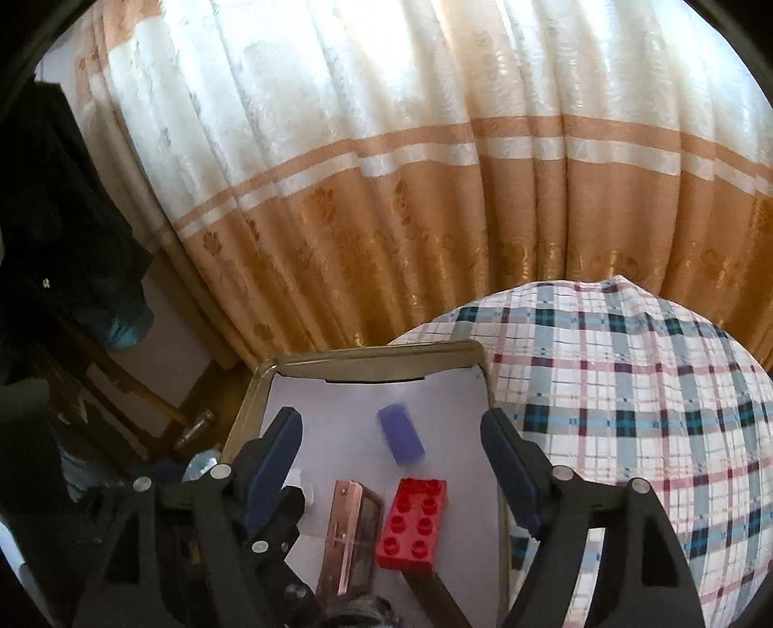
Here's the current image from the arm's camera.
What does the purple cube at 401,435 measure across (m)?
I'd estimate 0.021 m.
